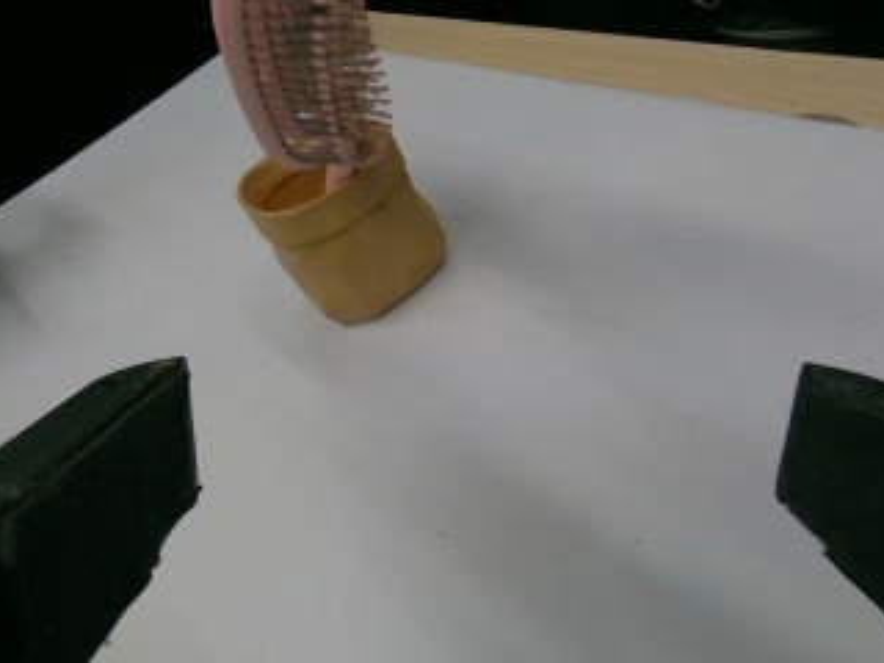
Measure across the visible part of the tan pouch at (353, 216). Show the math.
Actual size ~ 7.1 cm
Endpoints: (281, 265), (407, 180)
Apparent size = sqrt((407 - 281)**2 + (265 - 180)**2) = 152 px
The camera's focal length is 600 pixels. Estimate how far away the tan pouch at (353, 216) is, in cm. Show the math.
Depth = focal length * actual size / apparent size = 600 * 7.1 / 152 = 28.0 cm
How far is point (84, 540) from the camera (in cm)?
6.5
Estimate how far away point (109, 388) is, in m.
0.079
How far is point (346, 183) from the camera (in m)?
0.257
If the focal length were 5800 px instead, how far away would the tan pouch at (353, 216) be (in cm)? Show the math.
Depth = focal length * actual size / apparent size = 5800 * 7.1 / 152 = 270.9 cm
